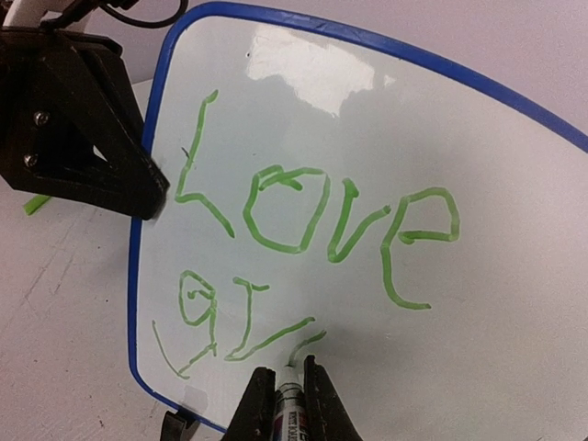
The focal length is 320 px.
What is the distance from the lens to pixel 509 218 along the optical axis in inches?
3.91

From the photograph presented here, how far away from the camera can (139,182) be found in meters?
0.118

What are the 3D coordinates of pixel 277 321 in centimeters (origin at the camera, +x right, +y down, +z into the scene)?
(-0.5, 4.4, 13.3)

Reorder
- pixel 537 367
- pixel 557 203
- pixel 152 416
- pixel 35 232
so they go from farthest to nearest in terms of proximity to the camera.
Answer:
pixel 35 232
pixel 152 416
pixel 537 367
pixel 557 203

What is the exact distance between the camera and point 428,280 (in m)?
0.113

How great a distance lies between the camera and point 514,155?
0.092m

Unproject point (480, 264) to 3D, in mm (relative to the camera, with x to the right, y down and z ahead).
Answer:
(75, 17, 107)

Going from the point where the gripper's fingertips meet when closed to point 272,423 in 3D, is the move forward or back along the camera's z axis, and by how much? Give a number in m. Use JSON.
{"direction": "back", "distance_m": 0.024}

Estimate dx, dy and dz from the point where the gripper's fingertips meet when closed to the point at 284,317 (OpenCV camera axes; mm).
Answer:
(-4, -10, 38)

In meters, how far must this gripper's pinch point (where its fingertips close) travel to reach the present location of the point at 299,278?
0.042

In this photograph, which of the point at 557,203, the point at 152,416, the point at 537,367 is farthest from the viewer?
the point at 152,416

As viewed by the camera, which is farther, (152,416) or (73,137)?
(152,416)

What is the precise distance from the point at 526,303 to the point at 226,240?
13.3 cm

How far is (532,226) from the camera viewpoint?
0.098 m

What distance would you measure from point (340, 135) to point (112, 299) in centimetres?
23.0

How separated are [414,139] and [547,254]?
76 millimetres

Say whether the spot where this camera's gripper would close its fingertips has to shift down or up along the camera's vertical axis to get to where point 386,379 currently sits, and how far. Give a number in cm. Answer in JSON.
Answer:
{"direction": "down", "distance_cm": 2.4}

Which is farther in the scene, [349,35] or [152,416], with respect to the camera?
[152,416]

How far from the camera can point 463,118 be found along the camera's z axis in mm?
93

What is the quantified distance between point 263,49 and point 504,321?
0.485ft

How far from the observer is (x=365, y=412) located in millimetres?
140

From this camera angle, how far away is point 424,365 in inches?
4.92

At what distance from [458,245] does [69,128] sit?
0.168 metres

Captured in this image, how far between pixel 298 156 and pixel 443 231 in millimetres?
60

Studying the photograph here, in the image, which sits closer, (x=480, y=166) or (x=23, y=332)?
(x=480, y=166)

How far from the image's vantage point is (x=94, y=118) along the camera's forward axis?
10.2 cm

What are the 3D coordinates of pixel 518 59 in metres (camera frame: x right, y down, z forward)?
(0.341, -0.238, 0.338)
